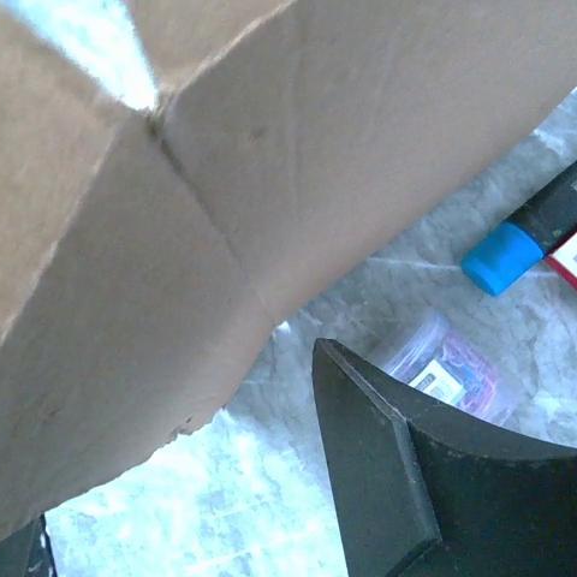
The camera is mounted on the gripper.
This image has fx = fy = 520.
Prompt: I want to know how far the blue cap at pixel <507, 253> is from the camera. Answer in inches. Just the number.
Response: 10.7

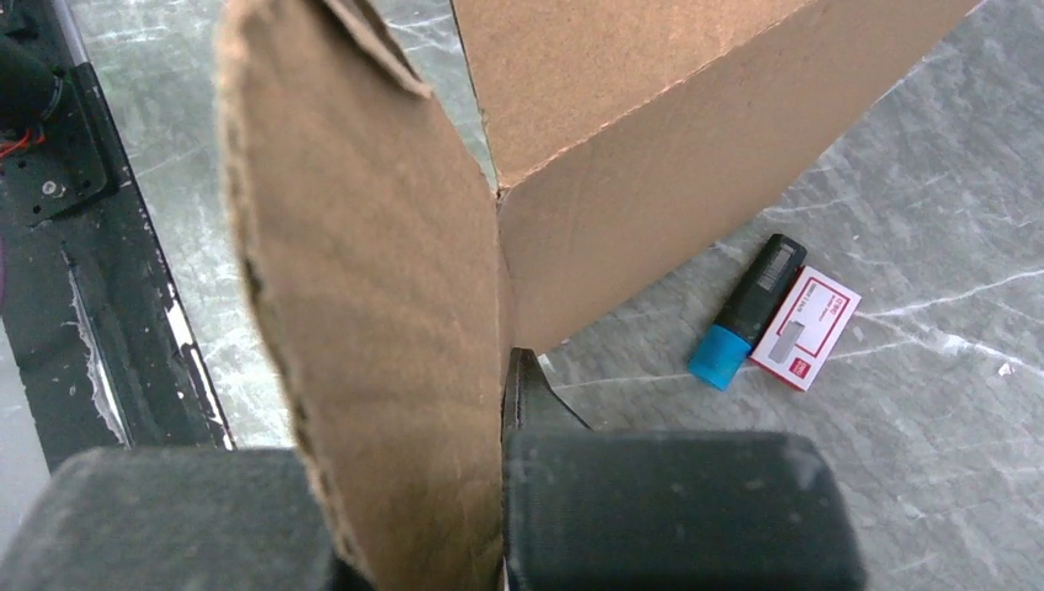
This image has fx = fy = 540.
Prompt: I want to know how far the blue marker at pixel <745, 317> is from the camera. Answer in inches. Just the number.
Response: 12.7

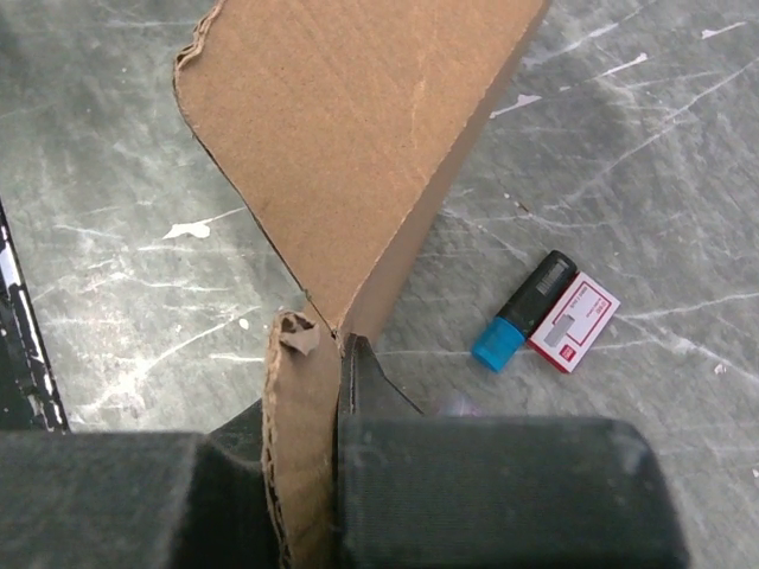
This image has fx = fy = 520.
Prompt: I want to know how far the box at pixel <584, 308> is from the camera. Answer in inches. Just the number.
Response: 14.9

